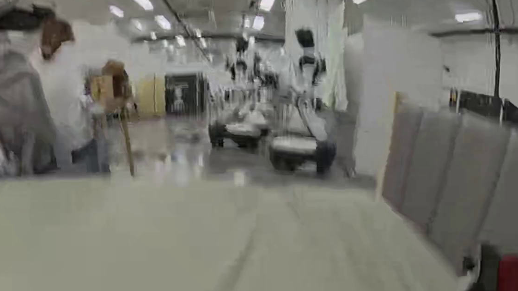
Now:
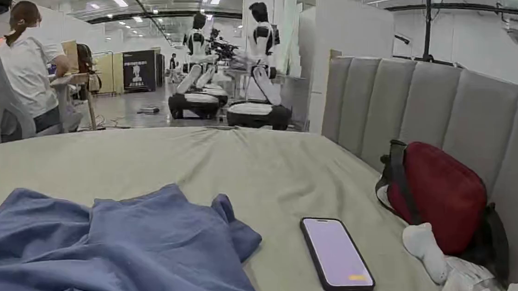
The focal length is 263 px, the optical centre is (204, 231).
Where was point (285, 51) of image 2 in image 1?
[331, 81]
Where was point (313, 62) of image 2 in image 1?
[361, 94]
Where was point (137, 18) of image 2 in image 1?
[179, 39]
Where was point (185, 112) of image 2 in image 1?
[225, 141]
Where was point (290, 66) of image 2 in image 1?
[336, 98]
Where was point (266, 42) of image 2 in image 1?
[312, 72]
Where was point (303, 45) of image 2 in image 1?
[349, 75]
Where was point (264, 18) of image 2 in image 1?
[310, 45]
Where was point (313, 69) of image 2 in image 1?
[361, 102]
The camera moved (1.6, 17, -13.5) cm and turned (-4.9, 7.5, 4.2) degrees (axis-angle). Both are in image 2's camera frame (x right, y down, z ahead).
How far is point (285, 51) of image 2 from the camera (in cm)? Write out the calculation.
Same point in image 1: (331, 81)
Lens distortion: too large to triangulate
Estimated depth ≈ 273.6 cm
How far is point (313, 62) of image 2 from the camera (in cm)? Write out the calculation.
Same point in image 1: (361, 94)
Lens distortion: too large to triangulate
Estimated depth ≈ 235.4 cm
